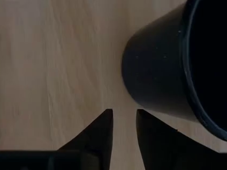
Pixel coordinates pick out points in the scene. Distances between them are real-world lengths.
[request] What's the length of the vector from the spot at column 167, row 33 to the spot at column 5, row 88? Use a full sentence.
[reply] The direct distance between the spot at column 167, row 33 and the spot at column 5, row 88 works out to 16.3cm.
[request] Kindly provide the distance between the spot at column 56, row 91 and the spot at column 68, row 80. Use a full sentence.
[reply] The estimated distance from the spot at column 68, row 80 to the spot at column 56, row 91 is 1.4cm.
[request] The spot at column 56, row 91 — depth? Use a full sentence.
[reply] The camera is separated from the spot at column 56, row 91 by 15.0cm.
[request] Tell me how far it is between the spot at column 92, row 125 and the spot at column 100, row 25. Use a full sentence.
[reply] The Euclidean distance from the spot at column 92, row 125 to the spot at column 100, row 25 measures 11.2cm.
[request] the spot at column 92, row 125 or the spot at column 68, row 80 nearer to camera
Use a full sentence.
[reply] Between the spot at column 68, row 80 and the spot at column 92, row 125, the nearer to the camera turns out to be the spot at column 92, row 125.
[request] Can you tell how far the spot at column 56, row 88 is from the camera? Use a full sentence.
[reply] Measured from the camera, the spot at column 56, row 88 is 15.0cm away.
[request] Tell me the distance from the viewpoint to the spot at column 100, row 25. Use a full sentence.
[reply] In this image, the depth of the spot at column 100, row 25 is roughly 16.3cm.
